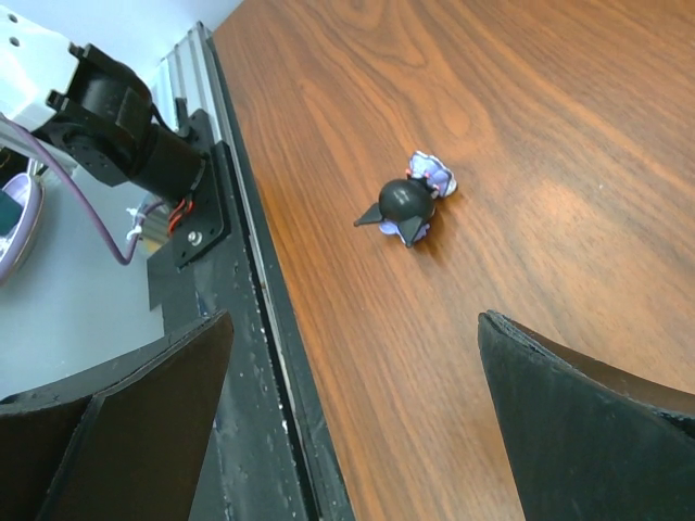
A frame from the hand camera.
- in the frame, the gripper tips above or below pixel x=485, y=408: above
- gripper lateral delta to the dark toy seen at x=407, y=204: 3.3 cm to the right
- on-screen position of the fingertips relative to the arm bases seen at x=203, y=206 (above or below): below
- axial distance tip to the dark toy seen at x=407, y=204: 11.5 cm
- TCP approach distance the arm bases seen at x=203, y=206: 22.9 cm
